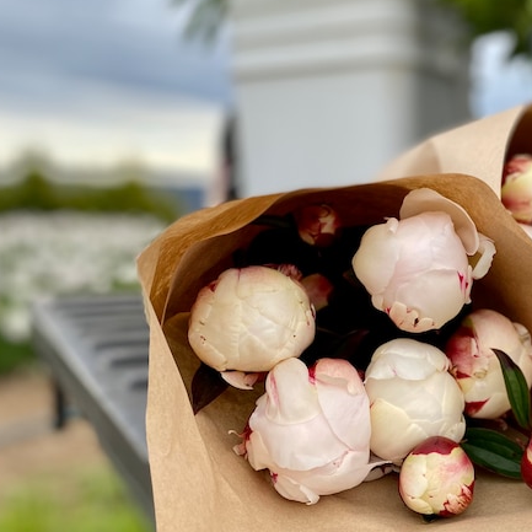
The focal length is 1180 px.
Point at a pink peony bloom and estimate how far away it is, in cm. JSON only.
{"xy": [487, 364], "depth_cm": 51.2}
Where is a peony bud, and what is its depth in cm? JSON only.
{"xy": [311, 429], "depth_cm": 46.6}
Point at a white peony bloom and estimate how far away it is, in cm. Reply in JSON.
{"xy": [423, 262], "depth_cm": 47.5}
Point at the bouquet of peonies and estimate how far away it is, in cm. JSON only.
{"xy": [383, 361], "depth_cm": 49.2}
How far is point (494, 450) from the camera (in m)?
0.518
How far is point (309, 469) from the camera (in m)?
0.471
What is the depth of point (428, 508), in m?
0.483
